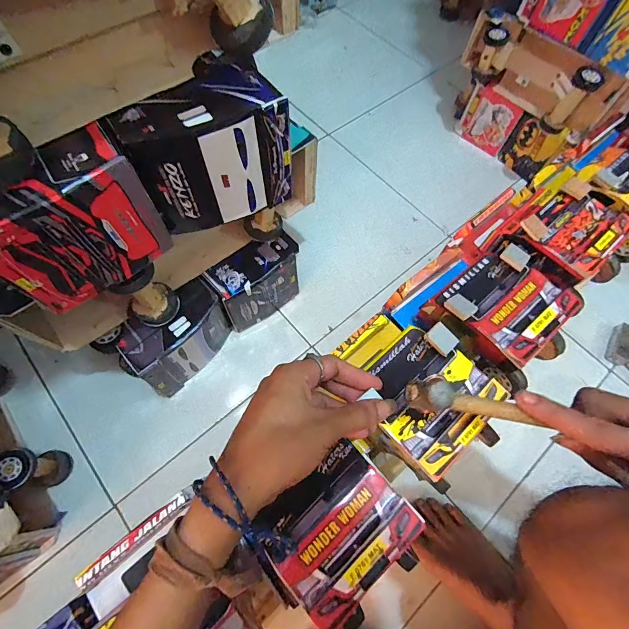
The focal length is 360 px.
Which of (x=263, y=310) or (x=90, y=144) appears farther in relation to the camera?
(x=263, y=310)

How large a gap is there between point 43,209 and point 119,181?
64mm

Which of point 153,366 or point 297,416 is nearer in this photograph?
point 297,416

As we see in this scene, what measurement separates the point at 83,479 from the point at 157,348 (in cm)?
25.3

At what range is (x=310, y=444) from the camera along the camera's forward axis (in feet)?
0.777

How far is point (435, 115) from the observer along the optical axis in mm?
928

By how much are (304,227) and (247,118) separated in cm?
44.8

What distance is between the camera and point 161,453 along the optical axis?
0.600 metres

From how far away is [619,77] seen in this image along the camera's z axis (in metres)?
0.630

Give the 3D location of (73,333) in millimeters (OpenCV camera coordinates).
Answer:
(-342, 27, 509)

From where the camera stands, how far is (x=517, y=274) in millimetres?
365

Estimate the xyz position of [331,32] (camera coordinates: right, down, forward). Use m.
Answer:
(0.051, -0.827, 1.051)

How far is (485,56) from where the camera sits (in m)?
0.731

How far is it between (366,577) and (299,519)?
0.192 feet

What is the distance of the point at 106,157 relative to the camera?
307 millimetres

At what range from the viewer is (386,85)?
3.163 ft

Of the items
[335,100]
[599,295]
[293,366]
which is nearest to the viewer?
[293,366]

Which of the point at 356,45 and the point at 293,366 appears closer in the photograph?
the point at 293,366

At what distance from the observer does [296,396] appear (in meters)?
0.251

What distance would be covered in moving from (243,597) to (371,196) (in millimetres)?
766

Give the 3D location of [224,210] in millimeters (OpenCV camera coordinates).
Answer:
(-106, -123, 424)

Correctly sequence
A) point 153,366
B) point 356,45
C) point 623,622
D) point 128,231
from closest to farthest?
point 623,622 → point 128,231 → point 153,366 → point 356,45

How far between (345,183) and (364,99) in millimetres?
291
